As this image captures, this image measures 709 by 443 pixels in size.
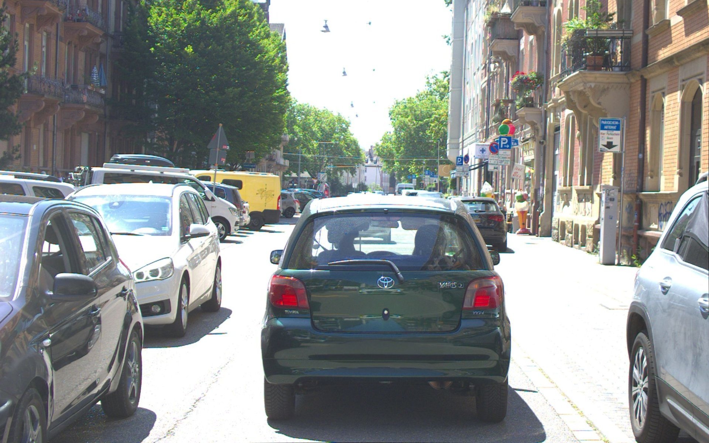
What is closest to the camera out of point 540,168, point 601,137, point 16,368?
point 16,368

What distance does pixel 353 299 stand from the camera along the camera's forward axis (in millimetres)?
7740

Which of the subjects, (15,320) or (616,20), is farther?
(616,20)

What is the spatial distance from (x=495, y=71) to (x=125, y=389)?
63709 millimetres

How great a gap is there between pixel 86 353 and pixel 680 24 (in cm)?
2072

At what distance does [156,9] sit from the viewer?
64.9 metres

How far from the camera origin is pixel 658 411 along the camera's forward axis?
7.56 m

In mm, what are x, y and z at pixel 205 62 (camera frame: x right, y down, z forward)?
(-7064, -7397, 60861)

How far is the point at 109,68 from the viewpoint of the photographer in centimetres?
5785

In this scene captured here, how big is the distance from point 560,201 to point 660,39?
16425mm

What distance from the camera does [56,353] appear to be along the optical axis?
6.27 metres

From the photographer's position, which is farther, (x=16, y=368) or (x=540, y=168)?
(x=540, y=168)

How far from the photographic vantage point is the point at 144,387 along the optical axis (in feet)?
28.4

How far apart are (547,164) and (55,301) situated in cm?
4043

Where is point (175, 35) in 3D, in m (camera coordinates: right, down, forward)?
(-8.63, -8.82, 61.79)

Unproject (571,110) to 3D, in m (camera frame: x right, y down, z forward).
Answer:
(7.03, -3.38, 40.65)

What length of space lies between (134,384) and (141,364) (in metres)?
0.14

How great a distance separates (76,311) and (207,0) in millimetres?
56150

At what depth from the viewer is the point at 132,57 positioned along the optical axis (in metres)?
66.7

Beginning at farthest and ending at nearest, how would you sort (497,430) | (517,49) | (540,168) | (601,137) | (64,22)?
(517,49), (64,22), (540,168), (601,137), (497,430)

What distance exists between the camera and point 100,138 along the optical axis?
63895 mm

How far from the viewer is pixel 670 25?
25785 mm
